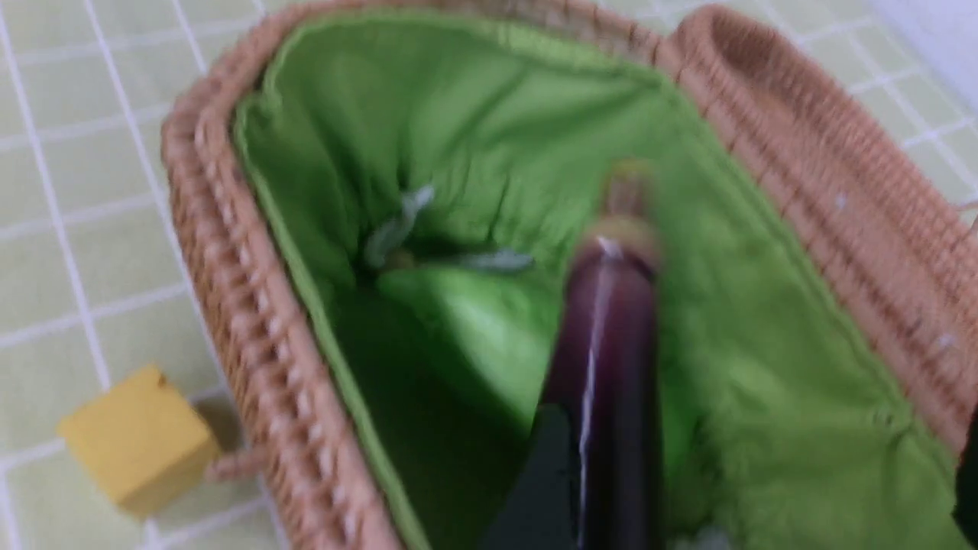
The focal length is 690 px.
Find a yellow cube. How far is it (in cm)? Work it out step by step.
Pixel: (137, 440)
Edge pixels: (107, 391), (180, 494)
Size in pixels = √((180 − 107)² + (494 − 391)²) = 126 px
True size ≈ 4.4 cm
Distance from the camera = focal length × true size ÷ size in pixels = 690 × 4.4 ÷ 126 = 24.1 cm
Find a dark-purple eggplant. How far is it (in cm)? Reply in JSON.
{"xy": [612, 366], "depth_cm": 12.4}
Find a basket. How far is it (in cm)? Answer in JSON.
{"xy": [253, 366], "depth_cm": 16.3}
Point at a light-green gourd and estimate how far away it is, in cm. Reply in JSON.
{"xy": [474, 329], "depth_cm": 24.6}
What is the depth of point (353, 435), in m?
0.159
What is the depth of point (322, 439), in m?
0.156
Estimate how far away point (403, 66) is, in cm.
22.0
